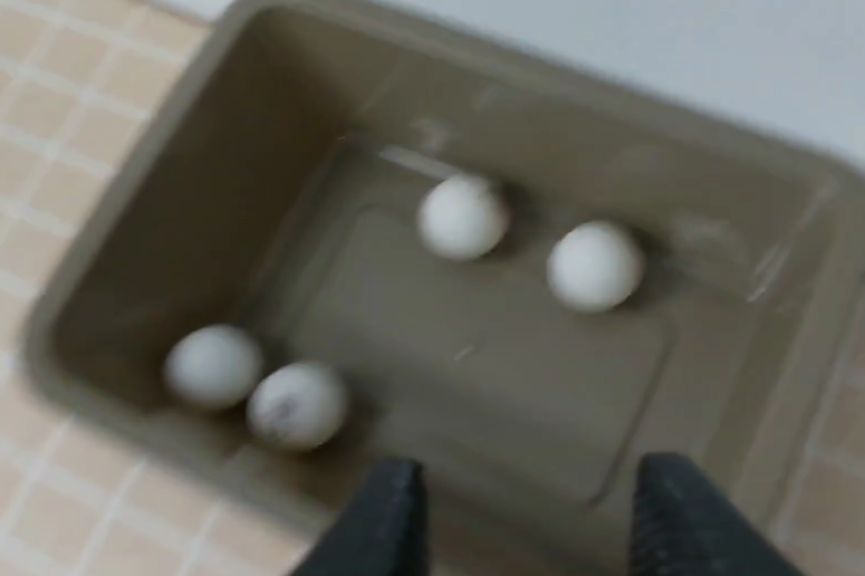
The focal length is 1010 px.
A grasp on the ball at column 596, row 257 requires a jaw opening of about 4.3 cm.
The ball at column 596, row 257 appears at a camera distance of 44.4 cm.
